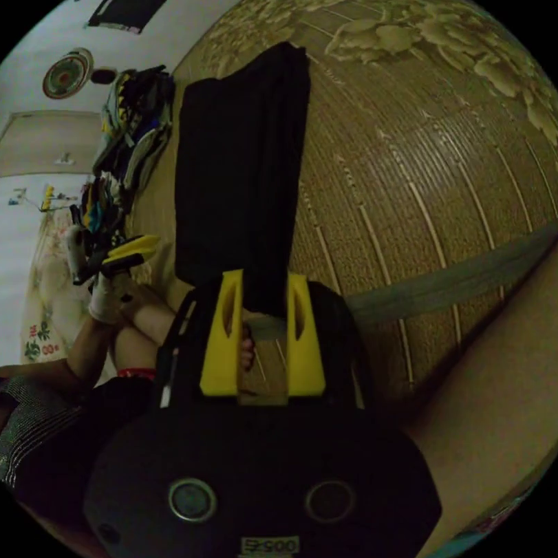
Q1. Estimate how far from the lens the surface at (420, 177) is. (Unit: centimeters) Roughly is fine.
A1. 11 centimeters

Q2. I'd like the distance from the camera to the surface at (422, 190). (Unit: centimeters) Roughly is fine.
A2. 12 centimeters

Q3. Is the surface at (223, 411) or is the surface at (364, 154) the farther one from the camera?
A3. the surface at (364, 154)

